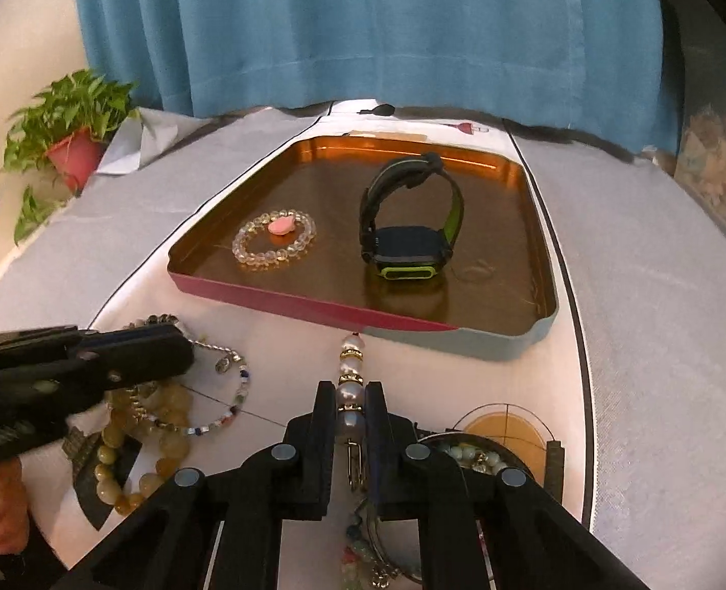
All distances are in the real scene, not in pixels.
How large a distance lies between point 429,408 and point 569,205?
0.246m

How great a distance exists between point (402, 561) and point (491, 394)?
3.13 inches

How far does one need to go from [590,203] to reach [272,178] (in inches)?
12.92

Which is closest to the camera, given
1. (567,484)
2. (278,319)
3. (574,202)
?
(567,484)

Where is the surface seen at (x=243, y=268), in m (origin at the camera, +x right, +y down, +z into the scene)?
(-0.080, -0.018, 0.201)

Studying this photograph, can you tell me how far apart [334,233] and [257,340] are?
0.102 m

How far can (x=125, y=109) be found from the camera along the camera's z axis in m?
0.404

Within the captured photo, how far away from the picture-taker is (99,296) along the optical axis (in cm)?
19.7

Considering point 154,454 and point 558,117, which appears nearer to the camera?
point 154,454

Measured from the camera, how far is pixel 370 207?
0.163 meters

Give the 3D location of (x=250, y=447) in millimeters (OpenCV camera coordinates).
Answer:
(-47, 64, 115)

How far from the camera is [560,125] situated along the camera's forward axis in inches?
13.88

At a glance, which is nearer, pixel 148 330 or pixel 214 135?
pixel 148 330

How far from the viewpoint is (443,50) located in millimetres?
356

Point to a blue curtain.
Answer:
(372,34)

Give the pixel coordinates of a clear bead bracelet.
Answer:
(275, 241)

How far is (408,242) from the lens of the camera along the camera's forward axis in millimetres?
179

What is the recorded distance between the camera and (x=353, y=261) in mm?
198

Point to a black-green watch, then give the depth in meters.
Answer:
(411, 228), 0.186 meters

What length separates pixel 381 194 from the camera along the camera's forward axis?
0.157 meters

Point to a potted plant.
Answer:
(71, 126)

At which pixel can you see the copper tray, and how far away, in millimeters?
[546,279], 157 millimeters

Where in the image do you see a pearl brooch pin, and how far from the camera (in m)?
[350,371], 0.130 m
